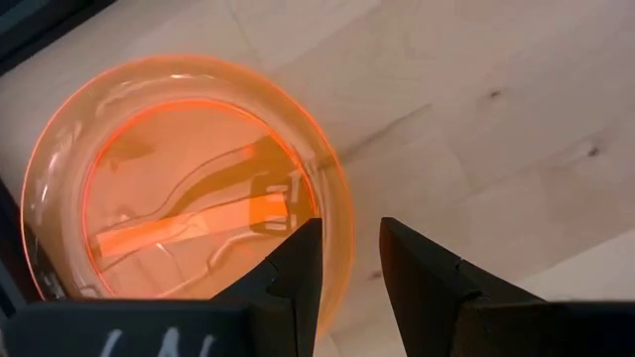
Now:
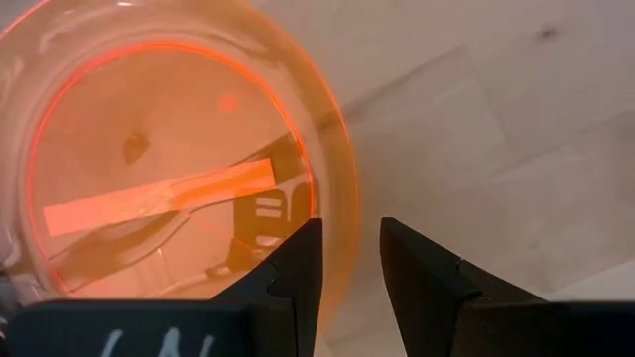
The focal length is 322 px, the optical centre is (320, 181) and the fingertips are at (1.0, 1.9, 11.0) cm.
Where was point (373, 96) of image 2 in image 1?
[363, 141]
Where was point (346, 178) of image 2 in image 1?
[344, 206]
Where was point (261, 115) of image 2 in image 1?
[274, 157]
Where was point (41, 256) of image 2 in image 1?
[94, 270]
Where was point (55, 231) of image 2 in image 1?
[105, 252]
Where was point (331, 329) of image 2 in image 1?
[335, 325]
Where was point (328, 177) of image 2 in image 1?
[330, 205]
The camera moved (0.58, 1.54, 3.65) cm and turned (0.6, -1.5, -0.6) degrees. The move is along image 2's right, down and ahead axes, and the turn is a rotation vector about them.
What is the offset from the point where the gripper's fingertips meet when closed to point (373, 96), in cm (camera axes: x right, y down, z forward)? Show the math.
In image 1: (363, 141)
Lens distortion: small
With the camera's turn undone = (363, 141) rotated by (-0.6, 1.5, 0.6) degrees = (372, 145)
Disparity in y = 145 - 96 = 49 px
Pixels from centre = 145 - 181 = -36 px
Depth = (focal length × move down - pixels from centre × move ahead) / disparity = (322 × 1.54 - (-36) × 3.65) / 49 = (495.88 - (-131.4)) / 49 = 627.28 / 49 = 12.8 cm
Right of the camera = (x - centre x) × depth / focal length = (373 - 320) × 12.8 / 322 = 2.1 cm
Down from the camera = (y - centre y) × depth / focal length = (96 - 181) × 12.8 / 322 = -3.4 cm
From the fingertips = (right, down, depth) - fingertips = (2.1, -3.4, 12.8) - (1.0, 1.9, 11.0) = (1.1, -5.3, 1.8) cm
If I closed now, would that point be between the fingertips? no
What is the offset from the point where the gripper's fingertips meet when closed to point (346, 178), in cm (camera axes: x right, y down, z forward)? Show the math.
In image 1: (344, 206)
Lens distortion: small
With the camera's turn undone = (344, 206) rotated by (-0.6, 1.5, 0.6) degrees = (352, 210)
Disparity in y = 210 - 178 = 32 px
Pixels from centre = 210 - 181 = 29 px
Depth = (focal length × move down - pixels from centre × move ahead) / disparity = (322 × 1.54 - 29 × 3.65) / 32 = (495.88 - 105.85) / 32 = 390.03 / 32 = 12.2 cm
Right of the camera = (x - centre x) × depth / focal length = (346 - 320) × 12.2 / 322 = 1.0 cm
Down from the camera = (y - centre y) × depth / focal length = (178 - 181) × 12.2 / 322 = -0.1 cm
From the fingertips = (right, down, depth) - fingertips = (1.0, -0.1, 12.2) - (1.0, 1.9, 11.0) = (0.0, -2.0, 1.2) cm
If I closed now, would that point be between the fingertips? no
